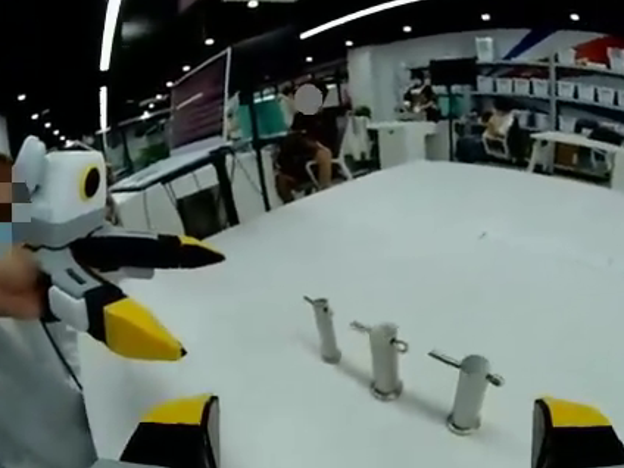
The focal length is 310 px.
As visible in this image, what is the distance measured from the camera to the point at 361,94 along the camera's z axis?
5977 millimetres

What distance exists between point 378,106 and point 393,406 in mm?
6410

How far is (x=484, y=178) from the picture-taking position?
78.8 cm

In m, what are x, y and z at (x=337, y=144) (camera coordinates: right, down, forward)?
(0.199, -0.746, 2.525)

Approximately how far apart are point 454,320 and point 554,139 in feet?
9.815

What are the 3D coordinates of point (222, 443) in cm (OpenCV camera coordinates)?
(-7.6, 15.7, 19.3)

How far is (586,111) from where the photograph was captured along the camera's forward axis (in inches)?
125.59

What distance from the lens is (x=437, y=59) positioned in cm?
336.3

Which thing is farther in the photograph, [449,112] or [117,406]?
[449,112]

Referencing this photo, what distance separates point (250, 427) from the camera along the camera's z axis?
0.206 m

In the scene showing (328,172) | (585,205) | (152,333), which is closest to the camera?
(152,333)

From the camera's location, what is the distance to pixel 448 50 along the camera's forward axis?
475.9 cm

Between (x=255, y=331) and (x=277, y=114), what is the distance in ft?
5.718

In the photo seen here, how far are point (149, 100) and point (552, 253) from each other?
18.670 ft

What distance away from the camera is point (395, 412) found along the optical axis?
0.648 ft

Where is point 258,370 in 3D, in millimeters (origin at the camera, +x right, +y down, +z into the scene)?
(-53, 124, 267)

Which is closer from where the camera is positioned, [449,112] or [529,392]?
[529,392]

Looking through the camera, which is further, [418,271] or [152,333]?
[418,271]

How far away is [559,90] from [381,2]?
3.259 m

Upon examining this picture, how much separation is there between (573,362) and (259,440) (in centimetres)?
27.5

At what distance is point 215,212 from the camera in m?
2.420

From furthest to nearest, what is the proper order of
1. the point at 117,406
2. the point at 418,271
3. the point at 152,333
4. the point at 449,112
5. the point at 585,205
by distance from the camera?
the point at 449,112, the point at 585,205, the point at 418,271, the point at 117,406, the point at 152,333

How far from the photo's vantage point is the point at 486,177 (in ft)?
2.656
